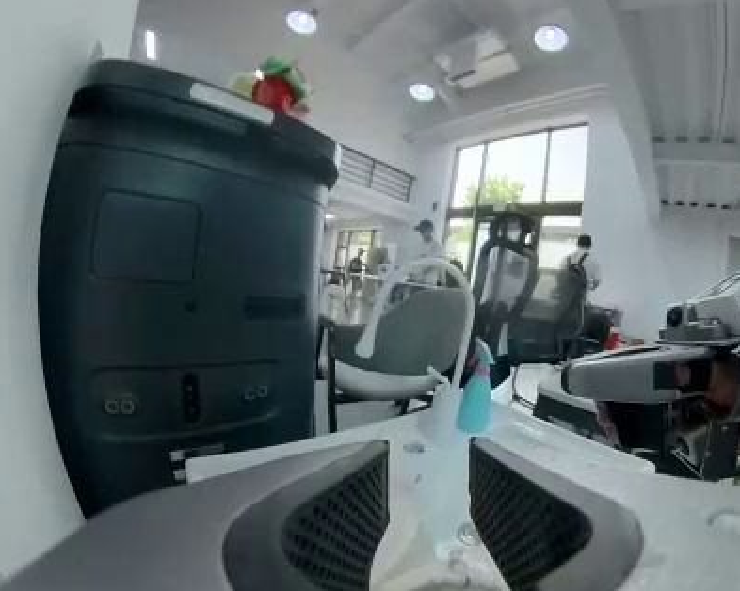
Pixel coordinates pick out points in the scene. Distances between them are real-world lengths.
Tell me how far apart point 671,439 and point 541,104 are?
633.3cm

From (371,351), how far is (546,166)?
623.0 cm

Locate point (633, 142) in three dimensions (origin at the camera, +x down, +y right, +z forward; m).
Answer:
(-1.447, 2.321, 1.699)

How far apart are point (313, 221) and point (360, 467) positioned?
1.819ft

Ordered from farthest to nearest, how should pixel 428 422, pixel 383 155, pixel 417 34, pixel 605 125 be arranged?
pixel 383 155
pixel 417 34
pixel 605 125
pixel 428 422

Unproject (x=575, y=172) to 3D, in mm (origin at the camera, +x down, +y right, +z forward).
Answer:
(-2425, 3822, 4263)

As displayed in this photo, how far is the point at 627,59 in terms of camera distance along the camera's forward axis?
98.8 centimetres

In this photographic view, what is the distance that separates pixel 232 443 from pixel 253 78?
2.165 feet

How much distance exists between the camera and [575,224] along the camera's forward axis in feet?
14.128

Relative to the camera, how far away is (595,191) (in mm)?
3663

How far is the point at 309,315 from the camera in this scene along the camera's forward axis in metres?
0.605

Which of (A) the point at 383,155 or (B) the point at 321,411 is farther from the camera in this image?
(A) the point at 383,155

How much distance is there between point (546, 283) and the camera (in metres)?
1.452

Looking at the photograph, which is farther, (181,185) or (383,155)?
(383,155)

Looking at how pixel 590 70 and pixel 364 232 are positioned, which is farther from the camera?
pixel 364 232

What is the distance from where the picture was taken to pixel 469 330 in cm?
53.1

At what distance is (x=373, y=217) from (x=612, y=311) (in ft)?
18.546

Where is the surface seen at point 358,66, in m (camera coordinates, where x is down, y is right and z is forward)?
(-5.004, -0.452, 5.331)

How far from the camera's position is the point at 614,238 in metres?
3.381

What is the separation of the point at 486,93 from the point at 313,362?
682.8 centimetres

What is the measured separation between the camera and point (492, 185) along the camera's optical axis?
596.3 centimetres

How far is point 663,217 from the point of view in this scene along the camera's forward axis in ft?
8.901

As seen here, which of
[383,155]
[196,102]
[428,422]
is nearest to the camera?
[196,102]
